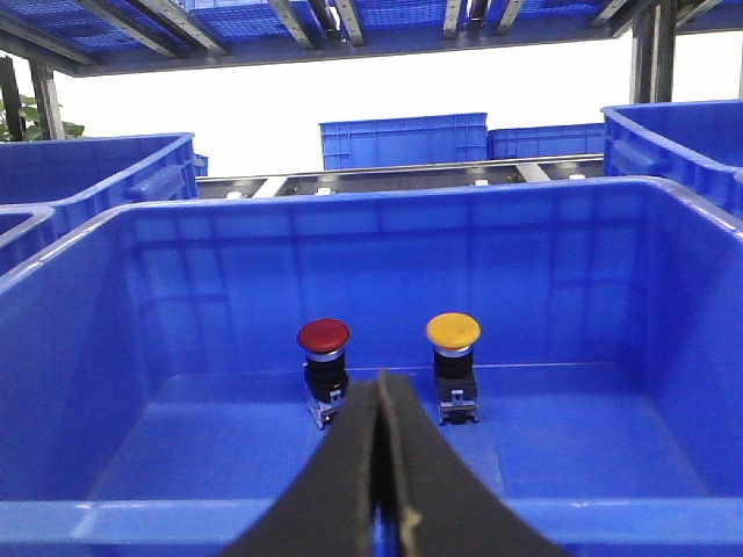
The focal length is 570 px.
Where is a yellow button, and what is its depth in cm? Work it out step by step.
Pixel: (453, 331)
Edge pixels: (426, 331), (480, 331)
Size in the image = 480 - 426 = 54 px
Real size ≈ 3.7 cm
Distance = focal length · real size / size in the image = 570 · 3.7 / 54 = 39.1 cm
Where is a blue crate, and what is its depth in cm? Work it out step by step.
Pixel: (455, 138)
Edge pixels: (323, 147), (485, 136)
Size in the image = √((485 - 323)² + (147 - 136)²) = 162 px
Real size ≈ 38.5 cm
Distance = focal length · real size / size in the image = 570 · 38.5 / 162 = 135.5 cm
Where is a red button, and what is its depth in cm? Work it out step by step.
Pixel: (326, 335)
Edge pixels: (297, 335), (350, 335)
Size in the image = 350 - 297 = 53 px
Real size ≈ 3.8 cm
Distance = focal length · real size / size in the image = 570 · 3.8 / 53 = 40.9 cm
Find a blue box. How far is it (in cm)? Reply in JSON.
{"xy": [78, 176], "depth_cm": 76.8}
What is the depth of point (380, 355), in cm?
48.2
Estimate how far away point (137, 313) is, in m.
0.453
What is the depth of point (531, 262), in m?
0.438
